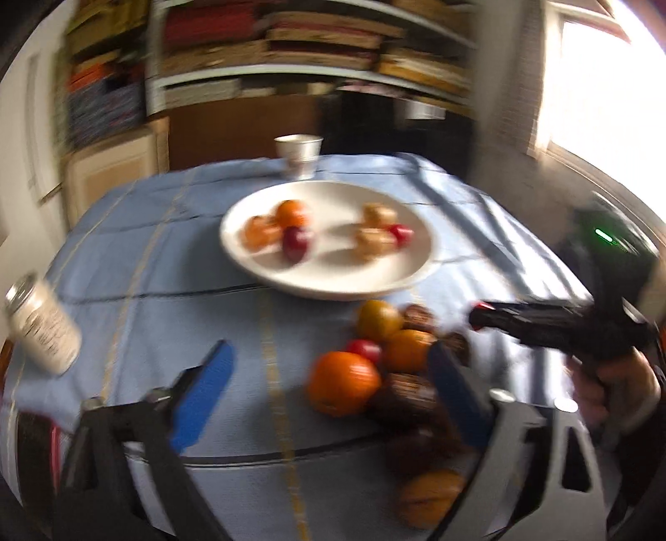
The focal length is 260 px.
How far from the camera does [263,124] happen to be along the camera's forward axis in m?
1.088

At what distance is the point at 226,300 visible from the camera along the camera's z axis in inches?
9.38

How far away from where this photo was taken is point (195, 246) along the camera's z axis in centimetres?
29.8

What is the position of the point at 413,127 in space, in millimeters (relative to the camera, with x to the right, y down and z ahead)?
(476, -827, 1215)

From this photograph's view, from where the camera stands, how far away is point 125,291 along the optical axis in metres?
0.226

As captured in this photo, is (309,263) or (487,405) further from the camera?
(309,263)

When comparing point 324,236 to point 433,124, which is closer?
point 324,236

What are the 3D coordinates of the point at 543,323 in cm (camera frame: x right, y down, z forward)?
(14.6, 3.3, 12.7)

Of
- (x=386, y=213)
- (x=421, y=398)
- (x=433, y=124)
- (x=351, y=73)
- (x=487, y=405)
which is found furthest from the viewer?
(x=433, y=124)

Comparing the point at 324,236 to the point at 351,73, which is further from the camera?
the point at 351,73

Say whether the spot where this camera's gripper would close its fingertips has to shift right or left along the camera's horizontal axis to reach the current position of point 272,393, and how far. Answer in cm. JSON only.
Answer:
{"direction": "left", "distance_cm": 4.2}

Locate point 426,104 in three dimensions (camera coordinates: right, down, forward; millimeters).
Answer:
(554, -966, 1145)

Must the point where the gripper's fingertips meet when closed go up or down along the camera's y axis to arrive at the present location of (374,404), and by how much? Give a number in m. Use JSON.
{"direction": "down", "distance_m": 0.044}

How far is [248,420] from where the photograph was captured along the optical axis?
0.155 m

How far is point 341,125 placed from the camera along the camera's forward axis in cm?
112.5

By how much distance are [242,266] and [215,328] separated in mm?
63

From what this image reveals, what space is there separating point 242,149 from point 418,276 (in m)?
1.216

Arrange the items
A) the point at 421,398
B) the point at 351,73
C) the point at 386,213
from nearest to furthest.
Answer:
the point at 421,398, the point at 386,213, the point at 351,73

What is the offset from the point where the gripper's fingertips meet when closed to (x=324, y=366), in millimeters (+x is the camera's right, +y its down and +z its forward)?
(-3, 24, 27)

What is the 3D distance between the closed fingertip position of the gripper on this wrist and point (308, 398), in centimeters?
7.3

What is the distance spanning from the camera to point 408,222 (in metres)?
0.347

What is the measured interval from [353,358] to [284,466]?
8.9cm

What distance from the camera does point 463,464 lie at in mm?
129

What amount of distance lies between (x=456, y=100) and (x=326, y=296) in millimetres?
1778

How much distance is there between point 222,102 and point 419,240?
1203mm

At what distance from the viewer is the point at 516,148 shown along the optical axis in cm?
106.8

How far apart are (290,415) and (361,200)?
32.5 centimetres
